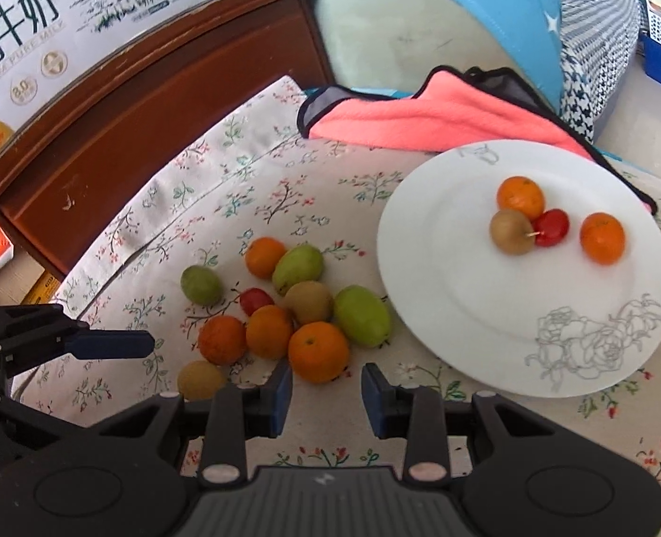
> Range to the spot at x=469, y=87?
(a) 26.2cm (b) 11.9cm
(a) 26.2cm
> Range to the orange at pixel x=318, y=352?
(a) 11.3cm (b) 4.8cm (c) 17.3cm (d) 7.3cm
(c) 17.3cm
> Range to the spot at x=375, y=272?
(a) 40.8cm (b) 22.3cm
(b) 22.3cm
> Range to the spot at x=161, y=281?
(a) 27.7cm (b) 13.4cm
(a) 27.7cm
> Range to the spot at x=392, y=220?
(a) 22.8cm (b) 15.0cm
(a) 22.8cm
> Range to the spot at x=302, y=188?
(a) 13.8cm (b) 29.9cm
(b) 29.9cm
